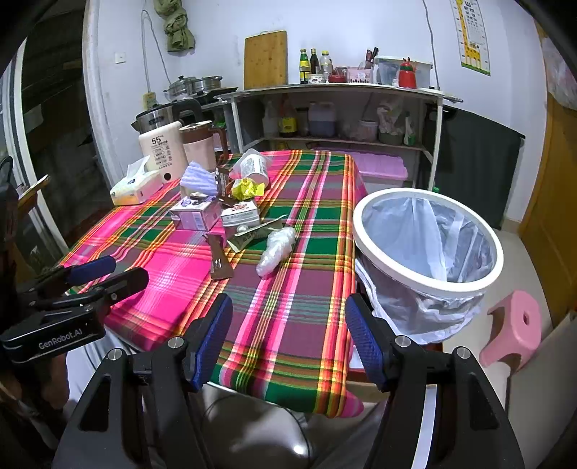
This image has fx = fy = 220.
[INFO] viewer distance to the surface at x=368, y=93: 105.9 centimeters
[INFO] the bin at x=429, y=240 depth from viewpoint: 36.4 centimeters
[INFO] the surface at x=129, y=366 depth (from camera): 6.1 centimeters
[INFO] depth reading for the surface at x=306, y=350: 16.7 centimeters
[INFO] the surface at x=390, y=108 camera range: 87.0 centimeters
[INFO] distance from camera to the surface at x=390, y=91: 72.9 centimeters
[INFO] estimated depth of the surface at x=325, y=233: 28.7 centimeters
